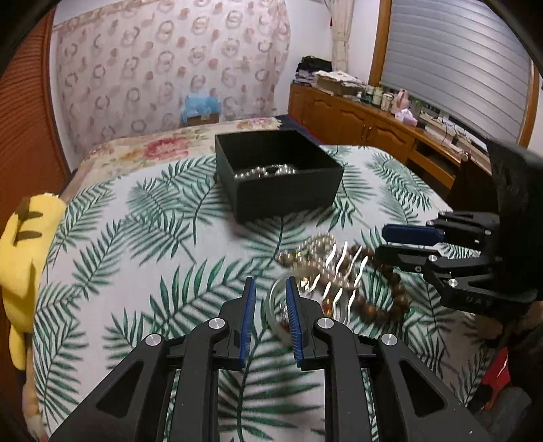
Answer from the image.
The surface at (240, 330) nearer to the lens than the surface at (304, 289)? Yes.
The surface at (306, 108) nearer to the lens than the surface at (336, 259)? No.
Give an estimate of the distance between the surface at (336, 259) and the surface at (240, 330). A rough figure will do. Roughly 14 cm.
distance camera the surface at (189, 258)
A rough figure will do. Roughly 19 cm.
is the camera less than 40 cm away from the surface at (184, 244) Yes.
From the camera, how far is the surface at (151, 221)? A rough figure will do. Roughly 21 cm.
